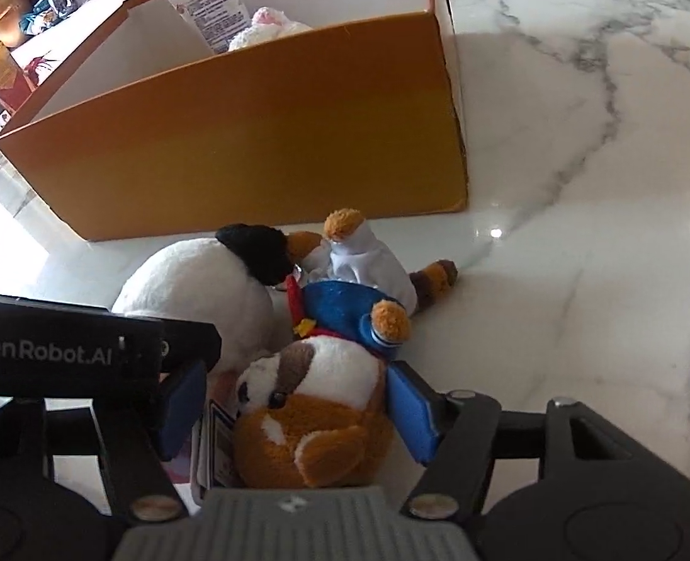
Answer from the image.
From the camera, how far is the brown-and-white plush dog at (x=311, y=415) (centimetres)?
13.9 centimetres or so.

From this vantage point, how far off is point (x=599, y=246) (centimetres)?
I'd estimate 21.1 centimetres.

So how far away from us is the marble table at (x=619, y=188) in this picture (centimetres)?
Roughly 22.6 centimetres from the viewpoint.

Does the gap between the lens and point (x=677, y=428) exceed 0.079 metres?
Yes

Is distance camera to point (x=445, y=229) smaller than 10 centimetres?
No

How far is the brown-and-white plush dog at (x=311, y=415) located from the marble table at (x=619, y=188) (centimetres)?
Around 20.6 centimetres.

